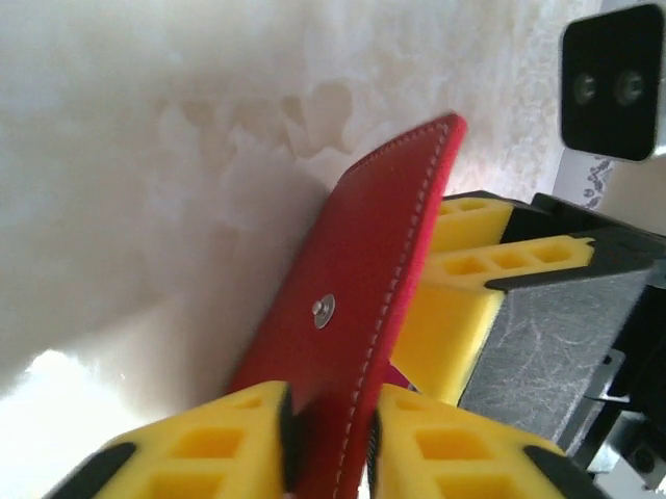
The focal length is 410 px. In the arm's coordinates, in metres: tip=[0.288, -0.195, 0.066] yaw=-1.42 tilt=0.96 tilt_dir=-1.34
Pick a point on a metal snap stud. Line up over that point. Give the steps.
Metal snap stud: pixel (325, 309)
Spot straight below the gripper: (310, 392)
Offset right in the picture ≈ 0.017 m
Offset up in the picture ≈ 0.012 m
Picture right, in the arm's axes = (cos(yaw), sin(yaw)) = (cos(-1.42), sin(-1.42)) = (0.150, -0.989)
Picture up, in the arm's axes = (-sin(yaw), cos(yaw)) = (0.989, 0.150)
Move = offset right · picture right + offset up · picture up = 0.017 · (0.150, -0.989) + 0.012 · (0.989, 0.150) = (0.014, -0.015) m
New position = tip + move = (0.288, -0.195) + (0.014, -0.015) = (0.302, -0.210) m
Length of the move = √(0.014² + (-0.015)²) = 0.021 m
Lined up to begin with (within 0.02 m)? 0.021 ≥ 0.02, so no
